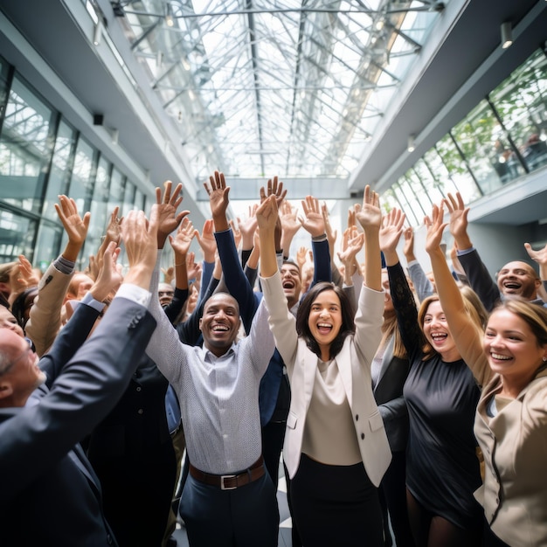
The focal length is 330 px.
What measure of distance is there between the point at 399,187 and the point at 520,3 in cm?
695

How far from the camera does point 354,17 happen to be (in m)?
6.68

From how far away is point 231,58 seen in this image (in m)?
8.67

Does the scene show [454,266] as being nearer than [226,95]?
Yes

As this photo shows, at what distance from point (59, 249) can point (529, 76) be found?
906 centimetres

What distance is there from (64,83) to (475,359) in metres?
7.45

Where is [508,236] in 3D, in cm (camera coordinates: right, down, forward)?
(587, -93, 820)

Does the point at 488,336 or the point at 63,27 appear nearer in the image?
the point at 488,336

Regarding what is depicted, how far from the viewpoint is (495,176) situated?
23.3ft

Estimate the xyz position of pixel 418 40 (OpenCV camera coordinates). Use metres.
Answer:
(2.74, -4.41, 6.22)

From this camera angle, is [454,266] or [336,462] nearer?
[336,462]

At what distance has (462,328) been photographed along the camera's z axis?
1.62 m

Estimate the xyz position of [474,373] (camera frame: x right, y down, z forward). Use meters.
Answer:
(0.97, 0.49, 1.59)

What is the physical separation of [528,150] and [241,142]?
975cm

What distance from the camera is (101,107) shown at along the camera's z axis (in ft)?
21.9

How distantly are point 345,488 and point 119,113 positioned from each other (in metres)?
7.81

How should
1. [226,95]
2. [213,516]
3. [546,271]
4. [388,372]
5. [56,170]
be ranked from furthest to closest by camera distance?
[226,95]
[56,170]
[546,271]
[388,372]
[213,516]

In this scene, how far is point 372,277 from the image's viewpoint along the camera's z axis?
5.22 ft

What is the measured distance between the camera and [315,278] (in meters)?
2.22

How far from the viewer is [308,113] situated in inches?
417

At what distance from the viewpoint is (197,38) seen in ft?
23.7

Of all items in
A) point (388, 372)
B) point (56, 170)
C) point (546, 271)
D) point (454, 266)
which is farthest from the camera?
point (56, 170)

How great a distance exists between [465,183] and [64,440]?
961 centimetres
